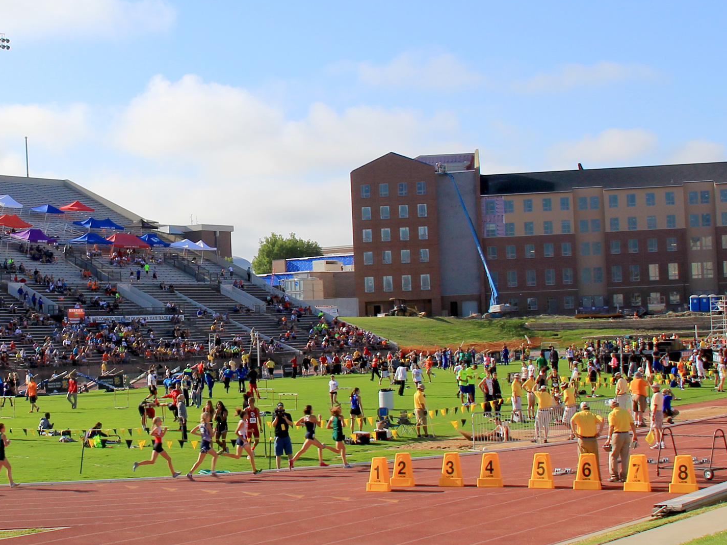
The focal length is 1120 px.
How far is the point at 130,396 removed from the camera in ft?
147

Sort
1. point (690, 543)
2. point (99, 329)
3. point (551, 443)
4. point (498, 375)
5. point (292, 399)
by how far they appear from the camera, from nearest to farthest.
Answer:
point (690, 543)
point (551, 443)
point (292, 399)
point (498, 375)
point (99, 329)

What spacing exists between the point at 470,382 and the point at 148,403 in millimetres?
10405

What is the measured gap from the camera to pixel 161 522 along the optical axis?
56.1ft

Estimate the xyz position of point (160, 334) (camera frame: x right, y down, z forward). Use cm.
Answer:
(-1138, 350, 6208)

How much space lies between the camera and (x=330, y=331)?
69593 mm

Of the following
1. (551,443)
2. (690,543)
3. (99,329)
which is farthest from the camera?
(99,329)

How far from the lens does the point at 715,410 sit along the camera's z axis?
110 feet

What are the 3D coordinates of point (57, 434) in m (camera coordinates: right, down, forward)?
(-8.48, 4.53, 30.40)

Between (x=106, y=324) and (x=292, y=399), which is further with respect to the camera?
(x=106, y=324)

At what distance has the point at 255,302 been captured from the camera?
74.4 metres

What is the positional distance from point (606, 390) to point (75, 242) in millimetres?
45066

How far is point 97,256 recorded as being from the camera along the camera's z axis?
7611 cm

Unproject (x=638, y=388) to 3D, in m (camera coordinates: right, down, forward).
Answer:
(6.26, 2.67, 26.64)

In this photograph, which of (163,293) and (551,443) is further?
(163,293)

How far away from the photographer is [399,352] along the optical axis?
209 ft

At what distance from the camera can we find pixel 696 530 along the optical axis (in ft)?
46.7

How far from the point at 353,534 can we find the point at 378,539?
53cm

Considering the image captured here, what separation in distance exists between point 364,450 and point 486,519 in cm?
1032

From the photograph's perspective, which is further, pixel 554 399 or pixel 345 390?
pixel 345 390

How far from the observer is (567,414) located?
2786 cm

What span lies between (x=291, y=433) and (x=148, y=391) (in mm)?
16497

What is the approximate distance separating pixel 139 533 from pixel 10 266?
179ft
